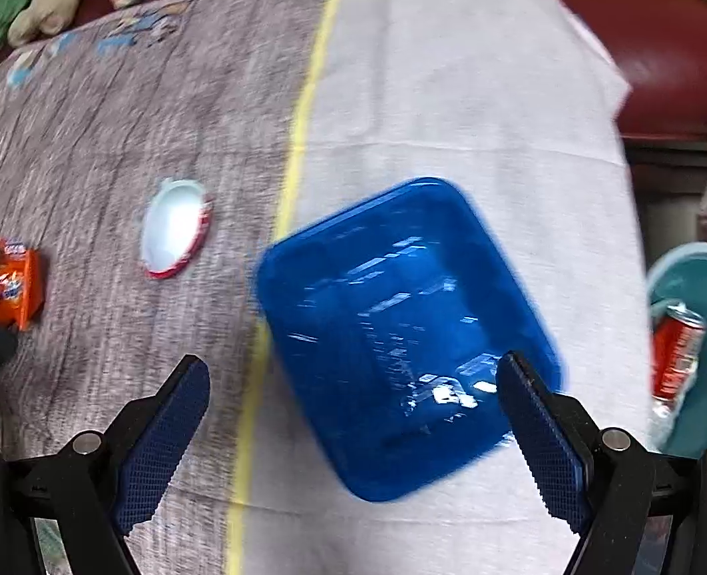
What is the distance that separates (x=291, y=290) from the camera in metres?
0.235

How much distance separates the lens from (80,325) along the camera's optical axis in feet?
0.914

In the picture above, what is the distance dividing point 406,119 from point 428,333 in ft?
0.531

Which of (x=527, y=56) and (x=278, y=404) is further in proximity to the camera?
(x=527, y=56)

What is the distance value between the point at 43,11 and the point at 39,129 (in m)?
0.362

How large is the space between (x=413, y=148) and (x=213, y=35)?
26.3 centimetres

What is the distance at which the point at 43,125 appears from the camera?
362 millimetres

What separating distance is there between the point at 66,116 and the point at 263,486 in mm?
439

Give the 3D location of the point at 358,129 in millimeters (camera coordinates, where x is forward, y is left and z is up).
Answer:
(294, -4, 119)

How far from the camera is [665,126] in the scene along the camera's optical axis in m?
0.416

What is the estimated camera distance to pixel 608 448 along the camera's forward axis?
69 millimetres

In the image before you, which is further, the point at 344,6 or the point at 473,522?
the point at 344,6

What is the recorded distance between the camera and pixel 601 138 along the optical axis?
272 mm

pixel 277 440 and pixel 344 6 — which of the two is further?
pixel 344 6

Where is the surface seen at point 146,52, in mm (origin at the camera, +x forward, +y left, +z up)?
(367, 238, 262)

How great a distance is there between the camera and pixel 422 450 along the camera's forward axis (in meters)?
0.211

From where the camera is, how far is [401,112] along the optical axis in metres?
0.294

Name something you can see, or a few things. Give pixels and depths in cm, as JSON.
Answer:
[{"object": "dark red sofa", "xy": [659, 40], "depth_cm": 38.5}, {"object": "red can", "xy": [676, 353], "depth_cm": 33.0}, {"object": "blue plastic bin", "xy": [399, 326], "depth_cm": 24.8}]
